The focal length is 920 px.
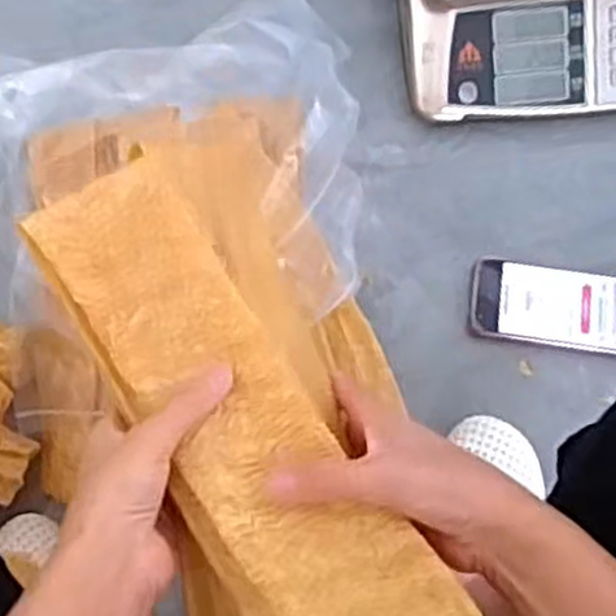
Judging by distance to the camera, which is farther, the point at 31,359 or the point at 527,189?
the point at 527,189

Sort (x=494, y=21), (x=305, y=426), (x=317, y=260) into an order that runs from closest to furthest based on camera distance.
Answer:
(x=305, y=426) → (x=317, y=260) → (x=494, y=21)

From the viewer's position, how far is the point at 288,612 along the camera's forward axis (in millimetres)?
415

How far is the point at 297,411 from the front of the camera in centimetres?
46.6

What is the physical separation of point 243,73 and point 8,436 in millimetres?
399

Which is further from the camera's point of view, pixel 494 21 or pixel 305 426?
pixel 494 21

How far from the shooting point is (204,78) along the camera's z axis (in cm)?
87.2

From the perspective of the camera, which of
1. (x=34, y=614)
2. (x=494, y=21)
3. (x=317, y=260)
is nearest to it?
(x=34, y=614)

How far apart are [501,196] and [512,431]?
0.236 metres

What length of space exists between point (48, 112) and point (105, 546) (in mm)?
553

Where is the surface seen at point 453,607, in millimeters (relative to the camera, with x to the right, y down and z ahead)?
(65, 136, 428)

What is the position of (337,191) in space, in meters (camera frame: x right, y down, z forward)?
(0.026, -0.105, 0.835)

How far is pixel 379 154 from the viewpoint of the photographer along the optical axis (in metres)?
0.920

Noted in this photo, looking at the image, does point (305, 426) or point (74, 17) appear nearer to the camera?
point (305, 426)

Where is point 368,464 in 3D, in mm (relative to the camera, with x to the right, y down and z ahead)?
(28, 74, 438)

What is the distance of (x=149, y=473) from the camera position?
17.01 inches

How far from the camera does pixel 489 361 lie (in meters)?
0.855

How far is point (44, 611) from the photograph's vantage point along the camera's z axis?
38.8 centimetres

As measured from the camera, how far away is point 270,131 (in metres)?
0.861

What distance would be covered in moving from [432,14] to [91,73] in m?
0.331

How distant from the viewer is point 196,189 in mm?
511

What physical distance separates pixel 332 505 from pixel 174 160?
208mm

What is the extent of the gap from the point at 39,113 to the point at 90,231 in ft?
1.389
